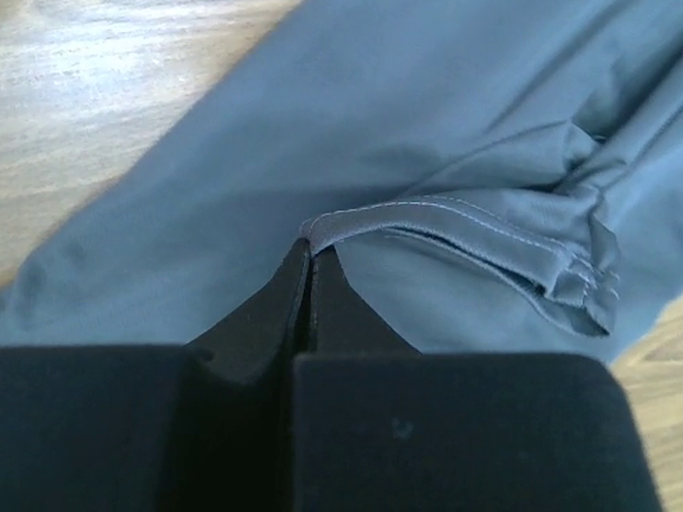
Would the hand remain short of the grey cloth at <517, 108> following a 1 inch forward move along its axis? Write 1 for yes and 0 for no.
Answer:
1
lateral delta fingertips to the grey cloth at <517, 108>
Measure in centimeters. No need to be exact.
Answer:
Right 8 centimeters.
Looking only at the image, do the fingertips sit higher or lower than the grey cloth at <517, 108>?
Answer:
Lower.
